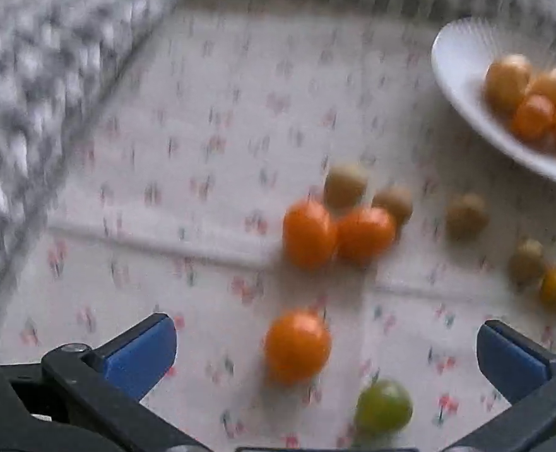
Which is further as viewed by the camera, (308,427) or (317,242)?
(317,242)

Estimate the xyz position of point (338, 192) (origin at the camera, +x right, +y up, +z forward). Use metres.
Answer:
(0.038, 0.021, 0.296)

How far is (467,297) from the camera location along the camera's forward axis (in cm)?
27.7

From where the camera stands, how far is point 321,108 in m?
0.355

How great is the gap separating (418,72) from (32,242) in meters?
0.347

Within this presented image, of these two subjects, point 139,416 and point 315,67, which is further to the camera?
point 315,67

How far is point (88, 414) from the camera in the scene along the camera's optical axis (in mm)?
76

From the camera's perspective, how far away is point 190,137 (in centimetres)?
32.2

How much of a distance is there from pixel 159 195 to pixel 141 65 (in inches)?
5.25

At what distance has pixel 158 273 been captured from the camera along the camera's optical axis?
0.855ft

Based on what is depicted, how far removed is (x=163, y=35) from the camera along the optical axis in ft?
1.255

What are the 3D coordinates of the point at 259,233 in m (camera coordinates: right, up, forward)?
(-0.011, -0.004, 0.285)

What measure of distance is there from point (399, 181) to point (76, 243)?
0.219 meters

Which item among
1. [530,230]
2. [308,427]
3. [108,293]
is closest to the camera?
[308,427]

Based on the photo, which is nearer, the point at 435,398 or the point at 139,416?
the point at 139,416

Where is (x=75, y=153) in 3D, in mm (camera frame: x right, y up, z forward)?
(-140, 49, 299)

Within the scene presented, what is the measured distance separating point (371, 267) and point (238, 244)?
81 millimetres

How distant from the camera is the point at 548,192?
339 mm

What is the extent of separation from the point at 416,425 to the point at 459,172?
0.644 feet

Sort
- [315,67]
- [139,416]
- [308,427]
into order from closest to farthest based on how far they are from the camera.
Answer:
[139,416]
[308,427]
[315,67]

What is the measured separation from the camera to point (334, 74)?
0.382m

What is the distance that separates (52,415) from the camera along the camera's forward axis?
0.299 feet

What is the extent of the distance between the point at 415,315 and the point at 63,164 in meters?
0.246
